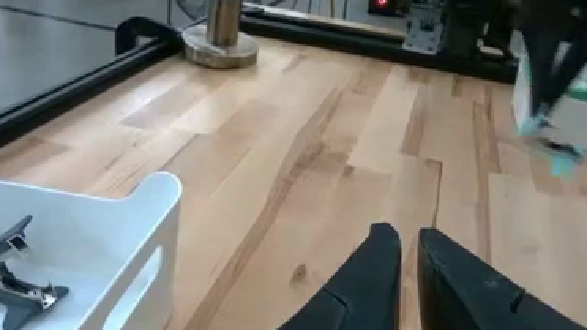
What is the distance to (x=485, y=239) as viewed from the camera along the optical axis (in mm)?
394

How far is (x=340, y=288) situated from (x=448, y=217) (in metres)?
0.360

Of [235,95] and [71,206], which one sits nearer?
[71,206]

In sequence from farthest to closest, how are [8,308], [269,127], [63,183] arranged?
[269,127] > [63,183] > [8,308]

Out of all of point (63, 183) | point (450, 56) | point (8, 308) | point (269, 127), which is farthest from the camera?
point (450, 56)

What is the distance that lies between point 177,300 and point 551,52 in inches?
11.49

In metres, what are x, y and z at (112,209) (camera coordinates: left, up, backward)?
(0.109, -0.027, -0.330)

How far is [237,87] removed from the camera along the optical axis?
1.958ft

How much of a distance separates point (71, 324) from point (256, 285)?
0.360 feet

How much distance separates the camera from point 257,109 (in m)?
0.554

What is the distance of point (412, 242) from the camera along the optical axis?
0.389 m

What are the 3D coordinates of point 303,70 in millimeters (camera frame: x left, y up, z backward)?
(-15, 120, -651)

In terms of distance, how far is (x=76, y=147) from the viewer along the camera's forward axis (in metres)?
0.470

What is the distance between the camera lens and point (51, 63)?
2.419 metres

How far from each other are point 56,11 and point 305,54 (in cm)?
270.6

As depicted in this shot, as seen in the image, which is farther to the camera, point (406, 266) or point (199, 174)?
point (199, 174)

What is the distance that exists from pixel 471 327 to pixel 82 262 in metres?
0.320

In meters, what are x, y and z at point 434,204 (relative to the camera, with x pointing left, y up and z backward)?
(-0.122, -0.034, -0.428)

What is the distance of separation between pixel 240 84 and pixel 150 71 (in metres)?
0.105

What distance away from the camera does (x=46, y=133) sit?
0.489 metres

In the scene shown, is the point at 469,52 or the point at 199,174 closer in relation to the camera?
the point at 199,174

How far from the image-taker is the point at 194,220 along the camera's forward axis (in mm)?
399

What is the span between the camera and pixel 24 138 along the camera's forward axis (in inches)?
18.89
